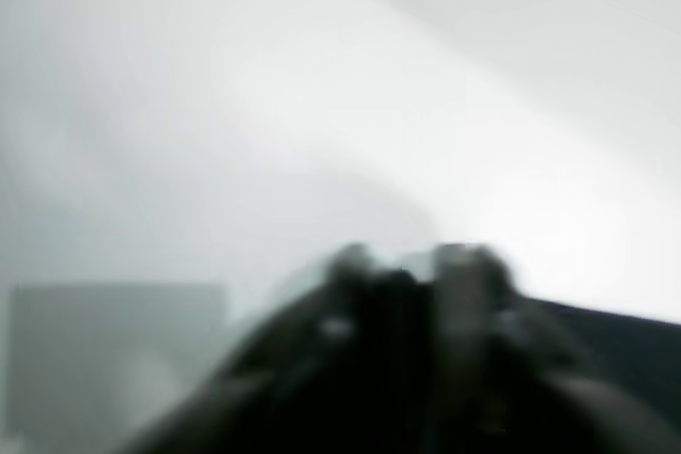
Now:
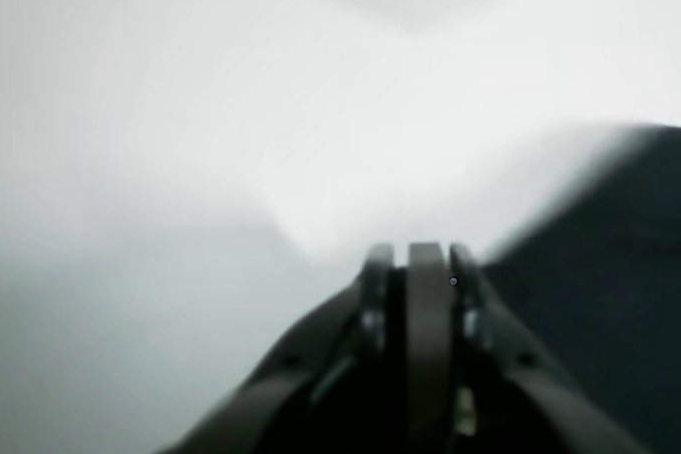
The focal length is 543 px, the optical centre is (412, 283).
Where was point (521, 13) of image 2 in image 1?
out of view
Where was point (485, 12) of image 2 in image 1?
out of view
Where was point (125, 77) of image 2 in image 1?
[250, 170]
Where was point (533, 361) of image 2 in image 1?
on the gripper
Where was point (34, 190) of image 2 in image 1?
[121, 323]
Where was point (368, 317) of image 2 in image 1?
on the gripper
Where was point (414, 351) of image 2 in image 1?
on the gripper
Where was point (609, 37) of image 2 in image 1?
out of view
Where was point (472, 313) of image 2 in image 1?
on the gripper
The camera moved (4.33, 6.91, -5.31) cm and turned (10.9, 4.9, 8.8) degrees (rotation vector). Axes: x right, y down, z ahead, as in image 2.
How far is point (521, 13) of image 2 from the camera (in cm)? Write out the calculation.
In image 1: out of view, so can't triangulate
Depth ≈ 18.2 cm
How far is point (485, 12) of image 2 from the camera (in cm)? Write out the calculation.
In image 1: out of view, so can't triangulate
Depth ≈ 18.1 cm
